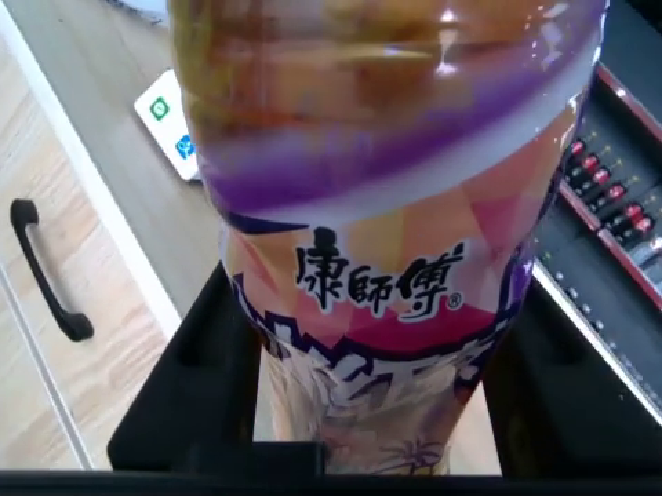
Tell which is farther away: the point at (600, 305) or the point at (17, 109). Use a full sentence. Of the point at (600, 305) and the point at (17, 109), the one with the larger depth is the point at (600, 305).
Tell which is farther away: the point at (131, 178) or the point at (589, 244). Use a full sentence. Of the point at (131, 178) and the point at (589, 244), the one with the larger depth is the point at (589, 244).
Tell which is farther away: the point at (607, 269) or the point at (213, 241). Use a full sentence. Of the point at (607, 269) and the point at (213, 241), the one with the larger depth is the point at (607, 269).
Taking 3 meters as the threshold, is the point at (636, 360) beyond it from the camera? No.
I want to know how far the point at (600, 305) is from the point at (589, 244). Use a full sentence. From the point at (600, 305) to the point at (589, 244) it is 0.28 meters.
